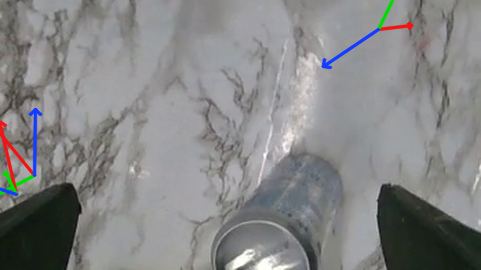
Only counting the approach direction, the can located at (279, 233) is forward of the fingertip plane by 0.042 m.
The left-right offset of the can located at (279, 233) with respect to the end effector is 0.021 m right.
